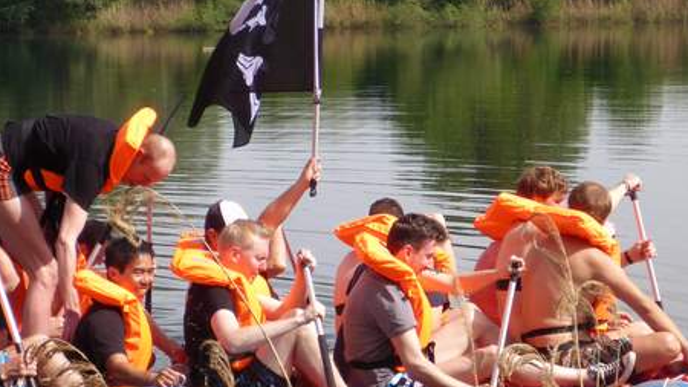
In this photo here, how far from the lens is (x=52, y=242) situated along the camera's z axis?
307 inches

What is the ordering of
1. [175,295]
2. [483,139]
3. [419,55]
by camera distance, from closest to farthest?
[175,295], [483,139], [419,55]

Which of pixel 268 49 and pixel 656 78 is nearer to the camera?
pixel 268 49

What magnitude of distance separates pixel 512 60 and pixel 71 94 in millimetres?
12335

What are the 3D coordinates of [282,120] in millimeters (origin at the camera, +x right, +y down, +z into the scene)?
(-1011, -1197, 23379)

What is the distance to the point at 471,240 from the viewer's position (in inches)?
501

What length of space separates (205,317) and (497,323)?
6.54 feet

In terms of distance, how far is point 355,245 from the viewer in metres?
7.09

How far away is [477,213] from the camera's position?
1407 cm

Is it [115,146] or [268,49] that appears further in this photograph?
[268,49]

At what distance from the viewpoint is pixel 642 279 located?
11576 mm

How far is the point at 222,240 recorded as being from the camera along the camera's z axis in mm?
6952

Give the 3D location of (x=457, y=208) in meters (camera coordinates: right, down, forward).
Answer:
(1.14, 0.15, 14.38)

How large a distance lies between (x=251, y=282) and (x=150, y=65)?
29618 mm

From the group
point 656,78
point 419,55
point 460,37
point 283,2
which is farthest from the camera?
point 460,37

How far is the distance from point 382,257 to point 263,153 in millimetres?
12210

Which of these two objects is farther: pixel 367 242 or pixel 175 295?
pixel 175 295

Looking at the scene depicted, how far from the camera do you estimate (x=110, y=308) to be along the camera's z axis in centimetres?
689

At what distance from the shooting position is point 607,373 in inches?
286

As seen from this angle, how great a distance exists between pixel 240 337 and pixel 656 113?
1716 cm

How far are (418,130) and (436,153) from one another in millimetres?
2712

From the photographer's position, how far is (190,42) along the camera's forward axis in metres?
47.6

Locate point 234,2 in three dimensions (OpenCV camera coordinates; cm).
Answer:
(-411, -718, 5386)
